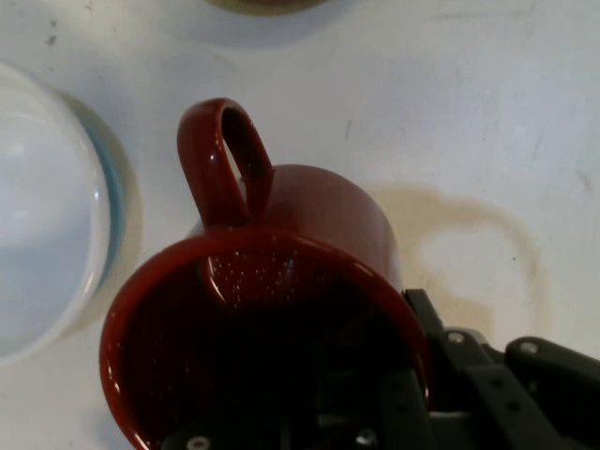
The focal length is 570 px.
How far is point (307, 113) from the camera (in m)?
0.297
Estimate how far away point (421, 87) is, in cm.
28.6
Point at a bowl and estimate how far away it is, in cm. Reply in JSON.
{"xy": [47, 235], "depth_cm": 32.4}
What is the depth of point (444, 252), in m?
0.290
